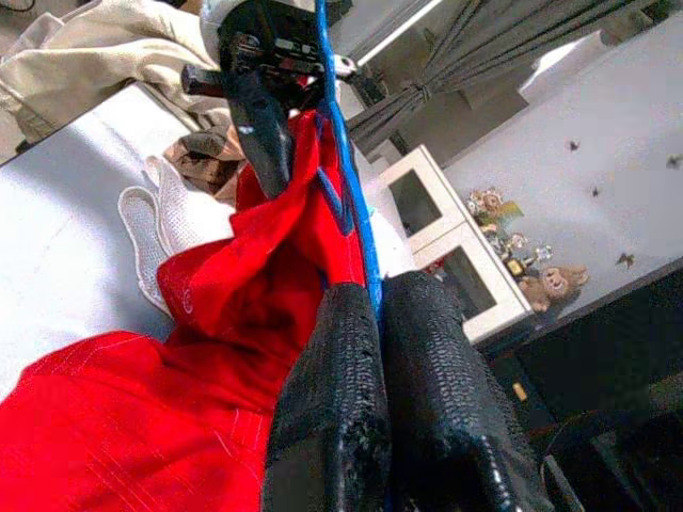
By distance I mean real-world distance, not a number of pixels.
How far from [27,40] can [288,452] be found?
606mm

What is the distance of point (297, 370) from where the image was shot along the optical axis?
0.220 ft

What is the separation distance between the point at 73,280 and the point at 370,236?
21.0 centimetres

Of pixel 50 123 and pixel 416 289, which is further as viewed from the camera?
pixel 50 123

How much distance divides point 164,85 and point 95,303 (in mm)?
285

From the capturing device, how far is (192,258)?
248 mm

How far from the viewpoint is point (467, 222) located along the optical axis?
141.7 centimetres

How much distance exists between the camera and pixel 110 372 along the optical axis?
0.19 m

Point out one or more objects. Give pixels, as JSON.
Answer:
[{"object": "white cabinet", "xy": [448, 245]}]

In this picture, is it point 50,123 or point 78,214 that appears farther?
point 50,123

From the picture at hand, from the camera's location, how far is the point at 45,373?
7.03 inches

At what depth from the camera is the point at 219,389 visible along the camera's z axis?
0.21 meters

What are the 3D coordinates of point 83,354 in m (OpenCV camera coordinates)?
(-0.112, 0.046, 0.188)

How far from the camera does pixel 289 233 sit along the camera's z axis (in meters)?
0.19

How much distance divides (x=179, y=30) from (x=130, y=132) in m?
0.19

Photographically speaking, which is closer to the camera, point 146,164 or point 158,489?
point 158,489

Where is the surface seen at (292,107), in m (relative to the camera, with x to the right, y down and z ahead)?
(-0.026, -0.080, 0.243)

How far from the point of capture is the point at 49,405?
0.17m
